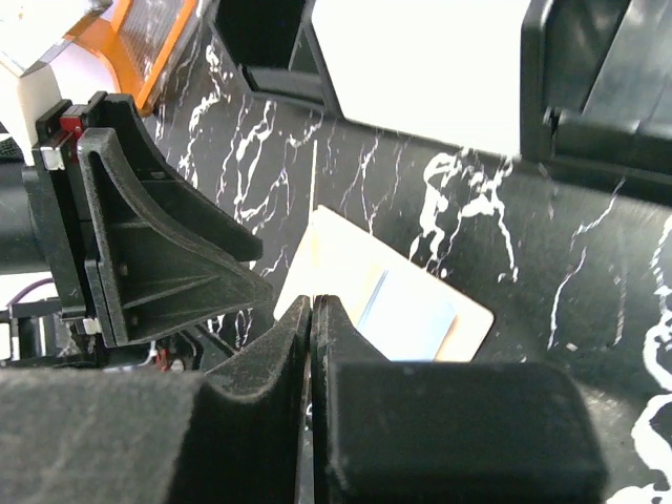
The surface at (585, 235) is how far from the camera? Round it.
Around 0.21 metres

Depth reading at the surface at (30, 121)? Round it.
Around 0.15 metres

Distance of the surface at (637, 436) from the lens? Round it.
Around 0.19 metres

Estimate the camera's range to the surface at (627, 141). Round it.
Around 0.16 metres

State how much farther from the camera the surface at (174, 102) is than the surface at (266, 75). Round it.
Around 0.19 metres

